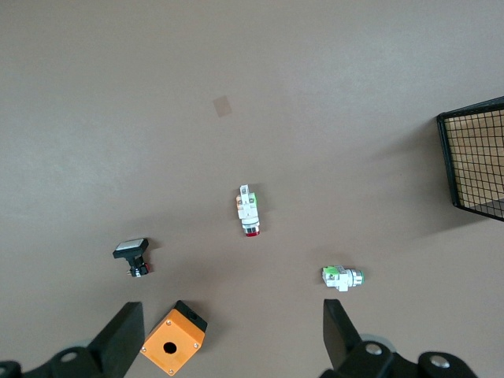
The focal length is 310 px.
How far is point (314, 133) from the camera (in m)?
0.497
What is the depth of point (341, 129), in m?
0.495
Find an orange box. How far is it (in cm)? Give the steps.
Pixel: (173, 339)
Edges: (158, 324), (194, 354)
Span in the image = sqrt((194 - 158)^2 + (354 - 324)^2) = 47 px
True span ≈ 7.7 cm
Depth = focal length * true span / span in the image = 310 * 7.7 / 47 = 50.8 cm
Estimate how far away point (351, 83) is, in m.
0.483
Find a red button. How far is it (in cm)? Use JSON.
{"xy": [250, 220], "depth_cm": 48.5}
